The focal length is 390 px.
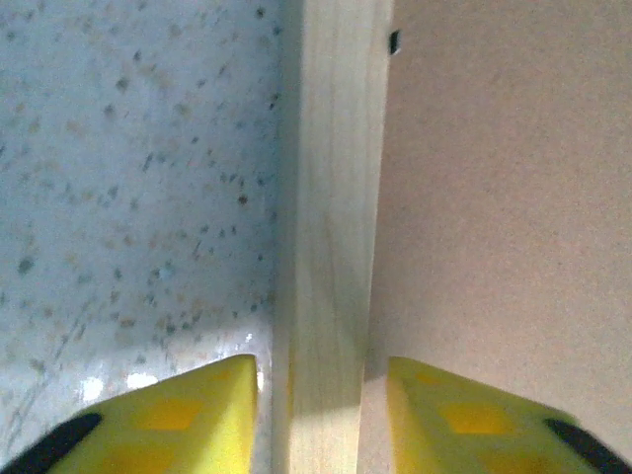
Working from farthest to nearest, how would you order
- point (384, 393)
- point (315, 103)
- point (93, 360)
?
1. point (384, 393)
2. point (93, 360)
3. point (315, 103)

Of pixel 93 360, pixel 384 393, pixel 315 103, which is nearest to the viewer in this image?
pixel 315 103

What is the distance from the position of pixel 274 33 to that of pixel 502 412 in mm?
95

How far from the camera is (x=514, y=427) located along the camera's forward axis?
0.203ft

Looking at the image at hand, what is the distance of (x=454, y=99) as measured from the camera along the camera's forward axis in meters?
0.108

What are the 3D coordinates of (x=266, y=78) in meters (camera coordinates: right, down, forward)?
(-0.012, -0.039, 0.095)

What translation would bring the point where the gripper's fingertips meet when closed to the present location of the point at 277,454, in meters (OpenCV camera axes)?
(-0.012, 0.029, 0.017)

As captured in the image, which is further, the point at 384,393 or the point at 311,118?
the point at 384,393

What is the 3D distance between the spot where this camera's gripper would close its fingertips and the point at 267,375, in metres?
0.026

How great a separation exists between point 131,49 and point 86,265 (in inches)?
2.06

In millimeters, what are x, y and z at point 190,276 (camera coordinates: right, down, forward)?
(-33, 10, 101)

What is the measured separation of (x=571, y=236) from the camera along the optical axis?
0.129 metres

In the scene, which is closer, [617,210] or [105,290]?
[105,290]

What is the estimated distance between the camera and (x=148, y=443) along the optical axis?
2.26 inches

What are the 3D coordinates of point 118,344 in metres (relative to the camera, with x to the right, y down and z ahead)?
(-0.052, 0.028, 0.100)

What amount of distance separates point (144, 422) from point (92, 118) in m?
0.067

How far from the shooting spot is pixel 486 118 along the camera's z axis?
112mm

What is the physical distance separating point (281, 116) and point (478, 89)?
0.191ft

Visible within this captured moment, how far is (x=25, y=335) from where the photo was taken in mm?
95

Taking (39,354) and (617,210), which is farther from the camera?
(617,210)

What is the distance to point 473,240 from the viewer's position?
12.0cm

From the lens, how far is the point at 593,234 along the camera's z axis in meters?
0.131

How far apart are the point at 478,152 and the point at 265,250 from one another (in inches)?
2.71

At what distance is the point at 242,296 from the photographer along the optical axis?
0.347ft

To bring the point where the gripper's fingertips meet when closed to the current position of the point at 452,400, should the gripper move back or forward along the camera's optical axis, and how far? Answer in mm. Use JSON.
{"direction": "back", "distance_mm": 23}

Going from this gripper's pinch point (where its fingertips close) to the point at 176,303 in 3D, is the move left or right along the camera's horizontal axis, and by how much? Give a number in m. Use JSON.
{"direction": "left", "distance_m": 0.038}
